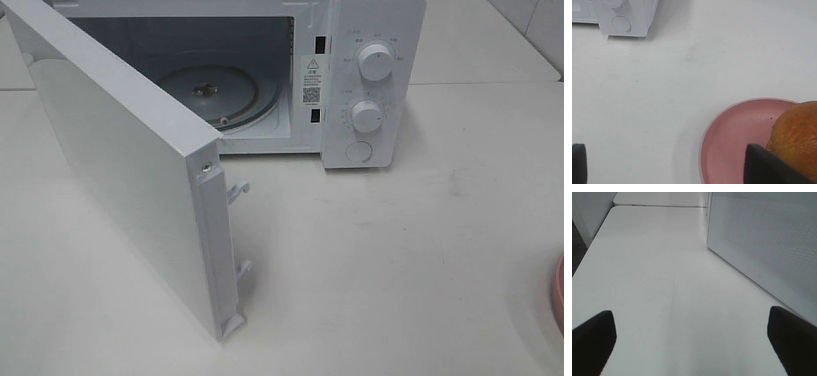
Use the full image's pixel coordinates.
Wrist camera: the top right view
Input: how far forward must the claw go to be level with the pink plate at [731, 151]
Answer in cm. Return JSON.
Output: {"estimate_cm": 20.9}
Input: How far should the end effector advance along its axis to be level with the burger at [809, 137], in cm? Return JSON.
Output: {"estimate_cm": 14.0}
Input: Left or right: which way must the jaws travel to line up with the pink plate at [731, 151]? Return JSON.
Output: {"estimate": "right"}
